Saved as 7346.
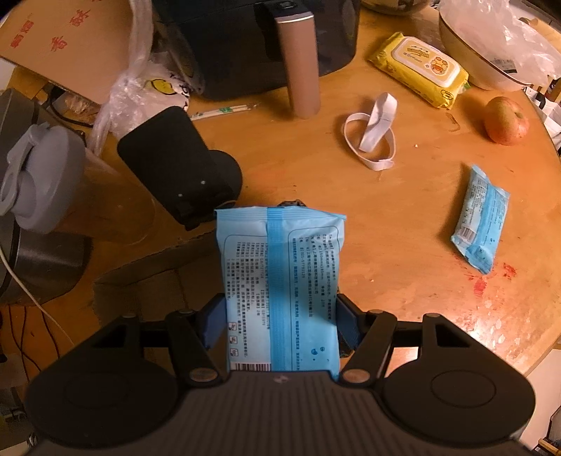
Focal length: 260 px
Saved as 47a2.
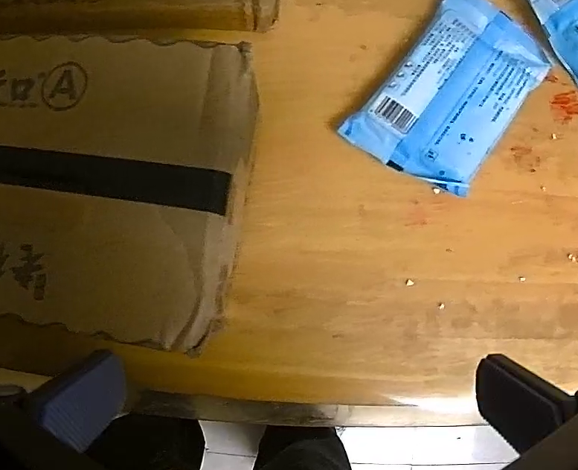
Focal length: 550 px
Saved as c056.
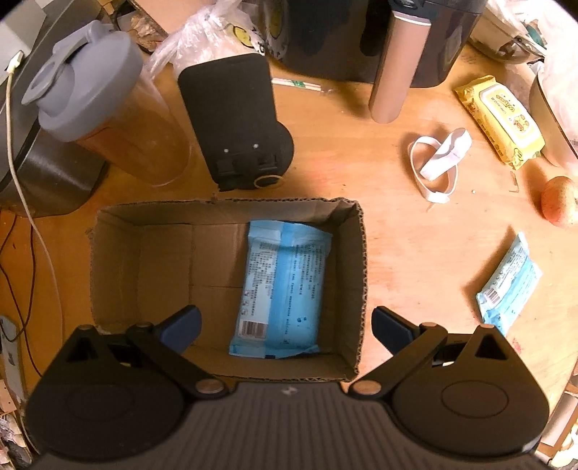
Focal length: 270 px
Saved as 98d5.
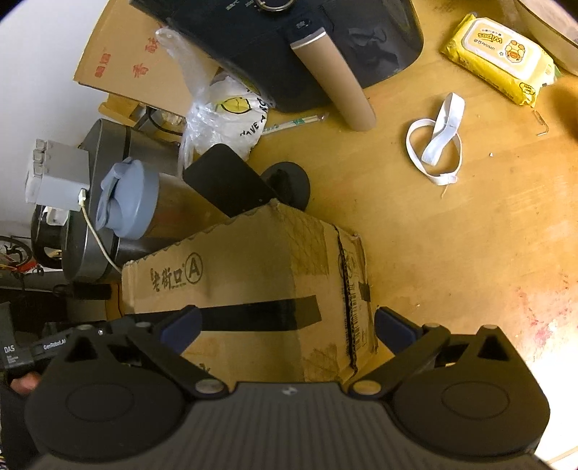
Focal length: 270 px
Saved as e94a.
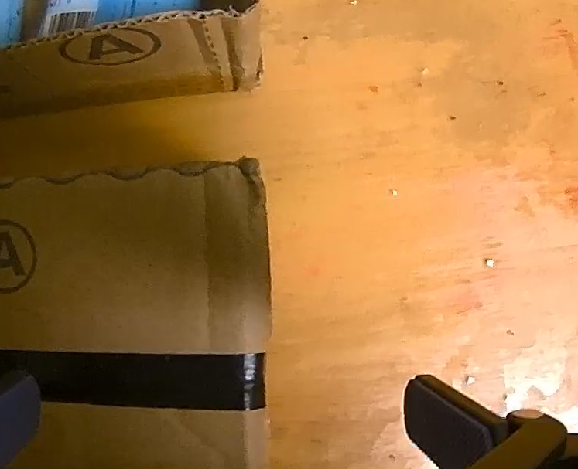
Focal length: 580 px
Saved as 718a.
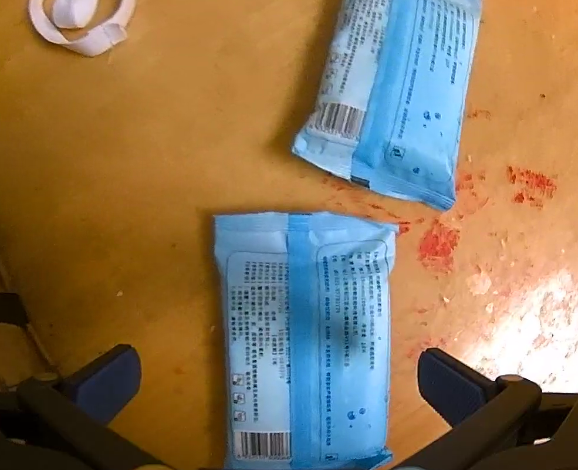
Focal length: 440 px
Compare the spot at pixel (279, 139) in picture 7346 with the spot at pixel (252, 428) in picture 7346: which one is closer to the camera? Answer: spot at pixel (252, 428) in picture 7346
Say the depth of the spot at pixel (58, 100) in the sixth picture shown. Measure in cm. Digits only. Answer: 20.0
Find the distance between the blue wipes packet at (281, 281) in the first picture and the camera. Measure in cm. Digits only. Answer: 13.1
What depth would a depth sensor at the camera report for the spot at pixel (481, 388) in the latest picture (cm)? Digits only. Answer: 9.2
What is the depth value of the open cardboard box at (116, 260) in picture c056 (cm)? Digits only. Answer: 22.3
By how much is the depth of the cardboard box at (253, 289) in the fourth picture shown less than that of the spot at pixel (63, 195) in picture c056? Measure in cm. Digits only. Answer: 5.6
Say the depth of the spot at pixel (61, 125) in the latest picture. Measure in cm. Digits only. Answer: 19.9
